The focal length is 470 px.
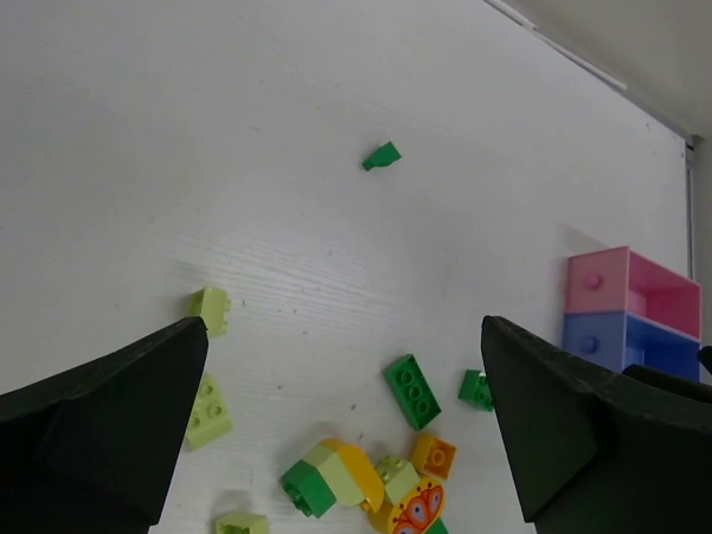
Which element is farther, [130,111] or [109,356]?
[130,111]

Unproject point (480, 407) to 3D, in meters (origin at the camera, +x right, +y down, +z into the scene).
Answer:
(0.124, 0.140, 0.455)

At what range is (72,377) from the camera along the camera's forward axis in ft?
0.311

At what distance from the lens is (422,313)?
17.75 inches

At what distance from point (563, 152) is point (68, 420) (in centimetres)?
63.4

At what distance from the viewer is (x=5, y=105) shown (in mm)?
308

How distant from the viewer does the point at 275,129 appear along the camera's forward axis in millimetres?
402

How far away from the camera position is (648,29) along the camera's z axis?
60.8 cm

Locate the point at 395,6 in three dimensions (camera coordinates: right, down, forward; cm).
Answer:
(4.1, -27.5, 49.1)

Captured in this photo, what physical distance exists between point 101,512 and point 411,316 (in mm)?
369

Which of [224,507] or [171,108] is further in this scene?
[171,108]

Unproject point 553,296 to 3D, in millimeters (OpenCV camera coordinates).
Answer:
(237, 35, 550)

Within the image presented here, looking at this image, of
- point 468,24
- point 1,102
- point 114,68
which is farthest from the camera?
point 468,24

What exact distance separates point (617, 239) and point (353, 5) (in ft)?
1.505

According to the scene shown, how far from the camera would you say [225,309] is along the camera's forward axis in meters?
0.326

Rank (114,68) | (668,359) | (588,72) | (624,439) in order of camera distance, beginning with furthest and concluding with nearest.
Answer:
(588,72)
(668,359)
(114,68)
(624,439)

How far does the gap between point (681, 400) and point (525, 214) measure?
497 millimetres

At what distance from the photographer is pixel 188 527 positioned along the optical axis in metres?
0.325

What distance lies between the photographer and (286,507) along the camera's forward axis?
1.181 feet

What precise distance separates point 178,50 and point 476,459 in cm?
46.0

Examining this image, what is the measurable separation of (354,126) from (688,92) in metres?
0.596

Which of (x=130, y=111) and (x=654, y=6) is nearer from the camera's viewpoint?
(x=130, y=111)

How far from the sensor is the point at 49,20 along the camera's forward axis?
329 mm
